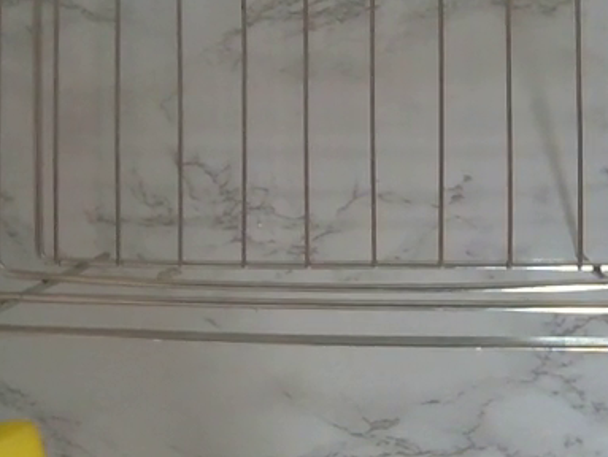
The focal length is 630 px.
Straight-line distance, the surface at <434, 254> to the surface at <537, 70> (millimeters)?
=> 101
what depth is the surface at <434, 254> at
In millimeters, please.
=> 299
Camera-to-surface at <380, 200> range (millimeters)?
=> 303
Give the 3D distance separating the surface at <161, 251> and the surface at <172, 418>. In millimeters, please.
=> 85
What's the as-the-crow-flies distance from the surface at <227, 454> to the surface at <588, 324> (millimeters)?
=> 188
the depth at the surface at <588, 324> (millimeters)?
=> 287
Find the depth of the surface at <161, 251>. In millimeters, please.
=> 324
